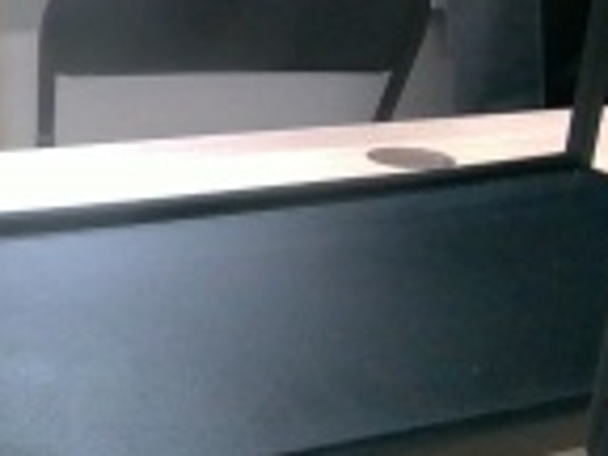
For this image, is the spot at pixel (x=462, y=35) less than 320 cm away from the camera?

yes

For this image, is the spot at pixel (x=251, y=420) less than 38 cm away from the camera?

yes

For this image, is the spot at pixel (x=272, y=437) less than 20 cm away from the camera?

no

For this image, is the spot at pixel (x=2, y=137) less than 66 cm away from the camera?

no

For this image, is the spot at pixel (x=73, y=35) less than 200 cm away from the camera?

yes

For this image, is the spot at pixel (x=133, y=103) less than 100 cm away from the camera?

no

